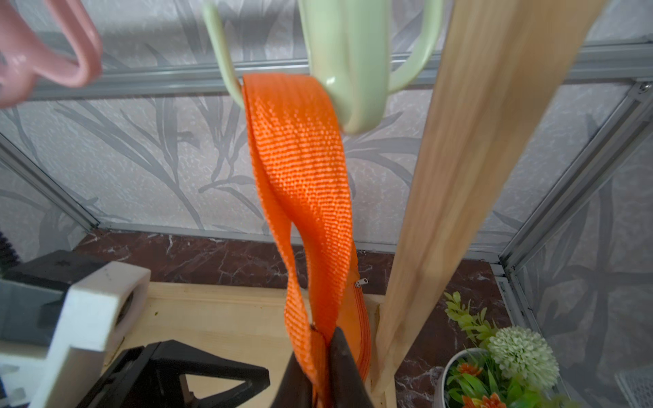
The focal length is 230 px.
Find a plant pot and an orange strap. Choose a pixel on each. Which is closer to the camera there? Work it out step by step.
Plant pot: at (438, 391), depth ~ 29.7 cm
Orange strap: at (296, 142), depth ~ 6.7 cm
Comparison: 6.7 < 29.7
Closer: orange strap
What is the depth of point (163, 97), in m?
0.423
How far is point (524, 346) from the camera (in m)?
0.267
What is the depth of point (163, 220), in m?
0.691
